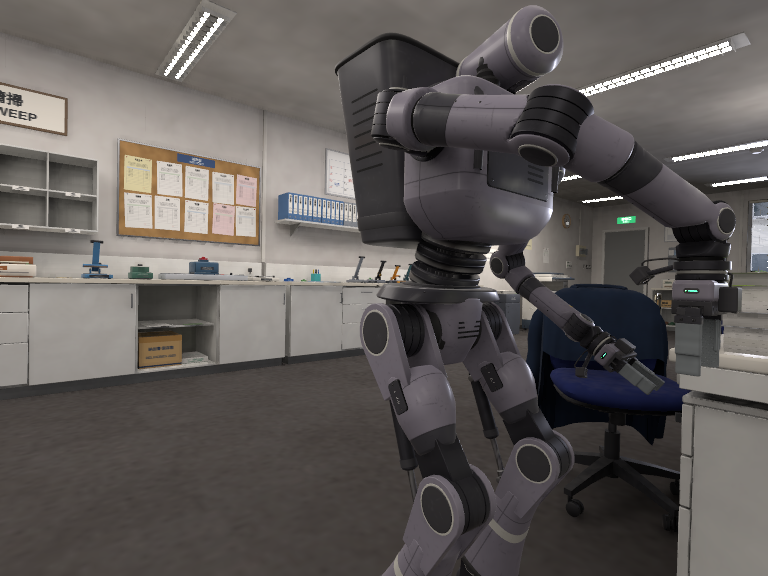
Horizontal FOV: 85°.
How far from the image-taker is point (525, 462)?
37.70 inches

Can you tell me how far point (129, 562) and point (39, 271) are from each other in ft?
9.615

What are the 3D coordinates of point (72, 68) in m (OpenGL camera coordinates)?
(-2.499, 1.761, -3.359)

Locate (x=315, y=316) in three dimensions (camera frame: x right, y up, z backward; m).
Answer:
(-0.684, -0.285, -4.179)

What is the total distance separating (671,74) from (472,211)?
152.71 inches

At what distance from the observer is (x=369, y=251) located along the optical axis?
17.622ft

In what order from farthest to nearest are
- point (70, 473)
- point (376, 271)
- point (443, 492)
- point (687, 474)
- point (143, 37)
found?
point (376, 271) → point (143, 37) → point (70, 473) → point (687, 474) → point (443, 492)

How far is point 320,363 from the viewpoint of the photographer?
4.137 meters

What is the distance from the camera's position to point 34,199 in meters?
3.217

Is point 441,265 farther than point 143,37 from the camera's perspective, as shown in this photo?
No

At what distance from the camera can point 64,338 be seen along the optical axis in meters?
2.887

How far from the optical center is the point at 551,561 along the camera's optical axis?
1.248 metres

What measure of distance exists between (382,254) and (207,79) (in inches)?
108.41

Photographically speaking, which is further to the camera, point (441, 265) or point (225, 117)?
point (225, 117)

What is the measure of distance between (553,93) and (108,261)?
3.911m

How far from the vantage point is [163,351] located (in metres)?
3.383

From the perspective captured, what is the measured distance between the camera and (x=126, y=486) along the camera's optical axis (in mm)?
1641

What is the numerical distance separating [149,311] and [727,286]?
4.074 meters

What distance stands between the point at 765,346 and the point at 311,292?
365.5 cm

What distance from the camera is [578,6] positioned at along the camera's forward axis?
266.7 cm

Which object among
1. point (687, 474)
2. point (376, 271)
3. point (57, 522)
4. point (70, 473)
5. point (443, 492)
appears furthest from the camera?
point (376, 271)

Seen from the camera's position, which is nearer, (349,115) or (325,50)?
(349,115)

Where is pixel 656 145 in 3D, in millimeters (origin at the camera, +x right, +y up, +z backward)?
(3423, 1790, -5258)
